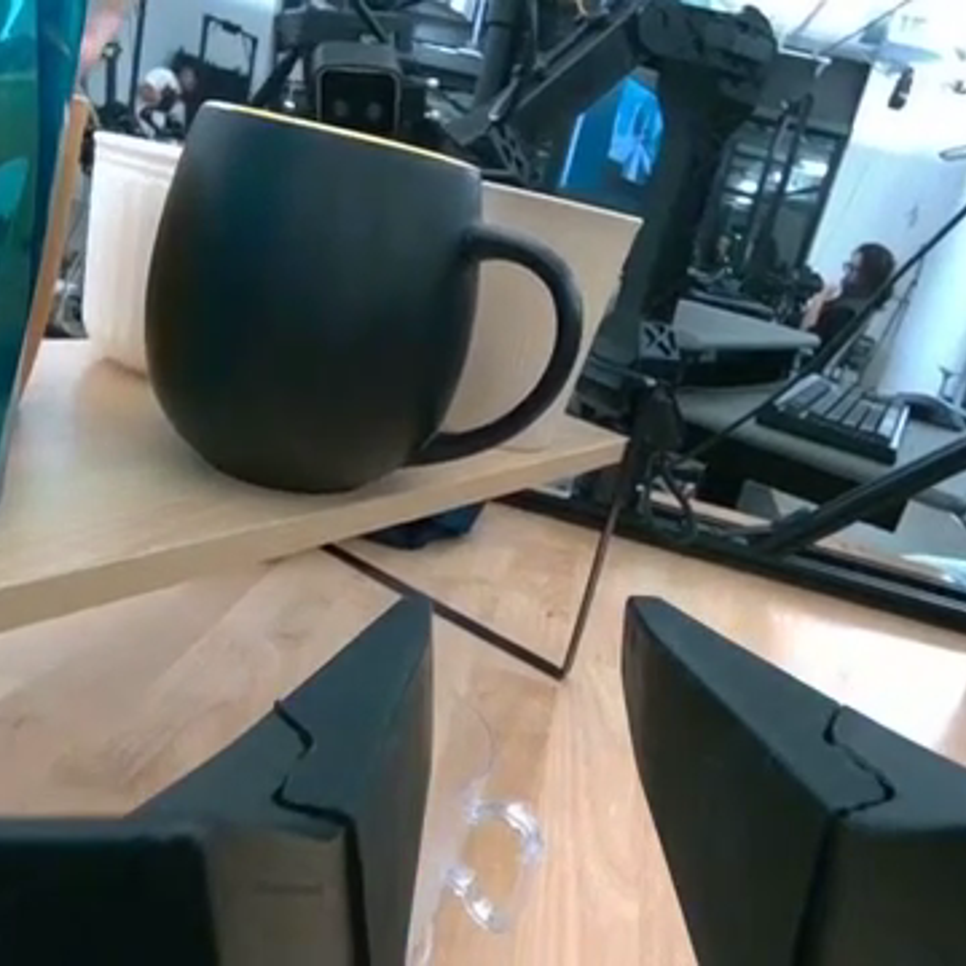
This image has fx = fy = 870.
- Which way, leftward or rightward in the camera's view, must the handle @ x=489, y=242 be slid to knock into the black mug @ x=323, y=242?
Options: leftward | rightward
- leftward
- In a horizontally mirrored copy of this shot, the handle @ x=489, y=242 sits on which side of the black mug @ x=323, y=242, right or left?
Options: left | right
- left
